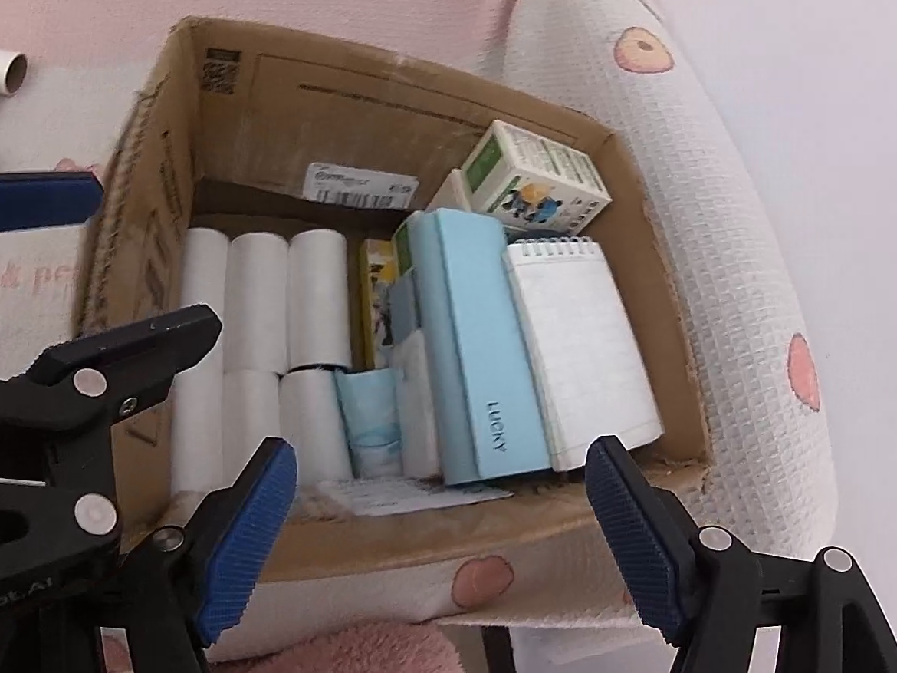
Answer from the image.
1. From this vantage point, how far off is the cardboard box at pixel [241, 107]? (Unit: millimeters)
Roughly 231 millimeters
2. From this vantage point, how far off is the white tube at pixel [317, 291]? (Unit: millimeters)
Roughly 286 millimeters
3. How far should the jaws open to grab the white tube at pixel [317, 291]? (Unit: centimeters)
Roughly 3.8 centimeters
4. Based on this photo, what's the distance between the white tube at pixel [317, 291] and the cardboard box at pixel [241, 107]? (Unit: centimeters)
Roughly 12.1 centimeters
